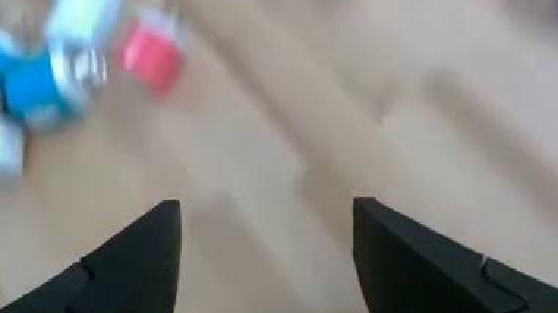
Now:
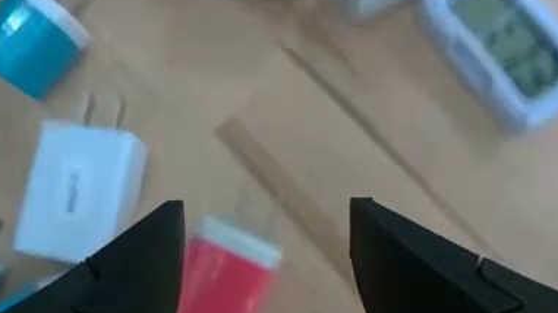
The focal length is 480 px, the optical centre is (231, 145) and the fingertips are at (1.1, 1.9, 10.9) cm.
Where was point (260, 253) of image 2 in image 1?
[170, 33]
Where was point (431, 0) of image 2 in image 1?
out of view
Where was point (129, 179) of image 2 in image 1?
[108, 5]
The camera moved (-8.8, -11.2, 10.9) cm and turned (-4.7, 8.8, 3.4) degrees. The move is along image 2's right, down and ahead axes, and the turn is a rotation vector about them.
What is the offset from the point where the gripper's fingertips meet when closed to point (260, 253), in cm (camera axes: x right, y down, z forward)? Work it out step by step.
Same point in image 1: (170, 33)
Lens distortion: small
Without the rotation = (170, 33) rotated by (4.7, -8.8, -3.4) degrees = (82, -8)
Shift in y = -8 - 253 = -261 px
Pixels from centre = -8 - 145 = -153 px
Depth = (focal length * move down - pixels from centre * move ahead) / shift = (480 * (-11.2) - (-153) * 10.9) / (-261) = (-5376 - (-1667.7)) / (-261) = -3708.3 / (-261) = 14.2 cm
Right of the camera = (x - centre x) * depth / focal length = (260 - 231) * 14.2 / 480 = 0.9 cm
Down from the camera = (y - centre y) * depth / focal length = (253 - 145) * 14.2 / 480 = 3.2 cm
From the fingertips = (right, down, depth) - fingertips = (0.9, 3.2, 14.2) - (1.1, 1.9, 10.9) = (-0.2, 1.3, 3.3) cm
Between the fingers? no
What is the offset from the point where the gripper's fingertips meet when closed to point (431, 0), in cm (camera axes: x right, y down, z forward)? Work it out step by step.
Same point in image 1: out of view, so can't triangulate
Estimated depth: about 17.6 cm
Right of the camera = (x - centre x) * depth / focal length = (431 - 231) * 17.6 / 480 = 7.3 cm
Down from the camera = (y - centre y) * depth / focal length = (0 - 145) * 17.6 / 480 = -5.3 cm
From the fingertips = (right, down, depth) - fingertips = (7.3, -5.3, 17.6) - (1.1, 1.9, 10.9) = (6.2, -7.2, 6.7) cm
Between the fingers? no
